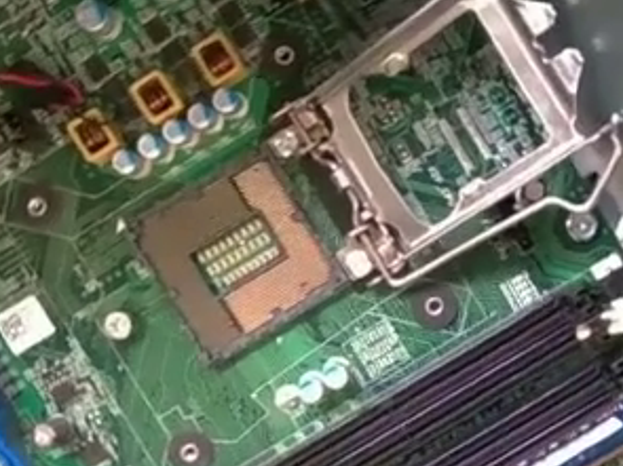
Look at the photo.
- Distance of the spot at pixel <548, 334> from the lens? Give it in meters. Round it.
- 0.21 m
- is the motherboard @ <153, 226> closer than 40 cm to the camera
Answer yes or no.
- yes
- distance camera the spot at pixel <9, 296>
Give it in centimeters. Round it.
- 23 cm
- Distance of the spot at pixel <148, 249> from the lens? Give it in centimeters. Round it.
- 22 cm
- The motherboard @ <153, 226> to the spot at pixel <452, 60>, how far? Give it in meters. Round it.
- 0.09 m
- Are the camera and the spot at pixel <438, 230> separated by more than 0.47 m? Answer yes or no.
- no
